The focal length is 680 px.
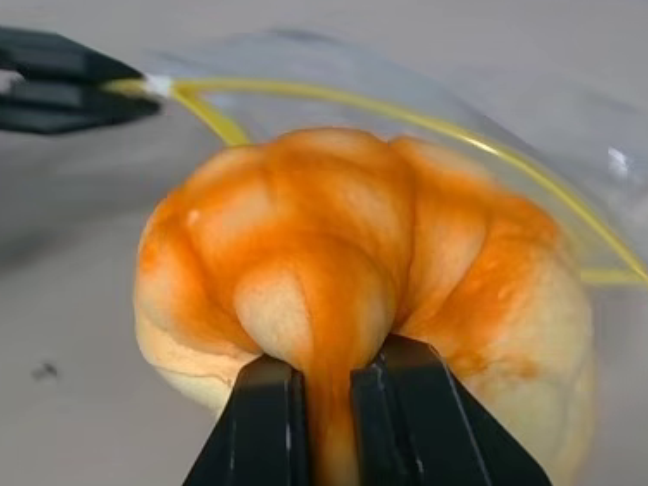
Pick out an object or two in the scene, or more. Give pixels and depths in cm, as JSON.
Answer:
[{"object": "bun", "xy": [364, 266], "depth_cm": 8.8}]

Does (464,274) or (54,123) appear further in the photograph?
(54,123)

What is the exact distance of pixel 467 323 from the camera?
99mm

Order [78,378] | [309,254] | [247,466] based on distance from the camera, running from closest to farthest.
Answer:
[247,466], [309,254], [78,378]

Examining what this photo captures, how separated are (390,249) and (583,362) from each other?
0.117 ft

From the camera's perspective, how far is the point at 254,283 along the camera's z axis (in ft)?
0.283

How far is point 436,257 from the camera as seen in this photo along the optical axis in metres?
0.102

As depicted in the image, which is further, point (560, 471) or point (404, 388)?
point (560, 471)

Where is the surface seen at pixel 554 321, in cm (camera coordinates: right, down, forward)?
(3.3, 1.2, 10.1)

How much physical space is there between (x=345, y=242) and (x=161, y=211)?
3.2 cm

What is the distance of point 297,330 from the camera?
0.081m

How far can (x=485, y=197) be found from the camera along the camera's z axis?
0.372 feet

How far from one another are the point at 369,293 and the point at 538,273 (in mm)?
32

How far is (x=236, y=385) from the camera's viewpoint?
0.077 metres

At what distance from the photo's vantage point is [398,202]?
10.2 centimetres

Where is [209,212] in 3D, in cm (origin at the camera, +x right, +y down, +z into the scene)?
(-1.6, -0.4, 9.7)

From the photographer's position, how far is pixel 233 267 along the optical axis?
0.091 metres

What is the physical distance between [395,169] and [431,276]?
1.8 centimetres
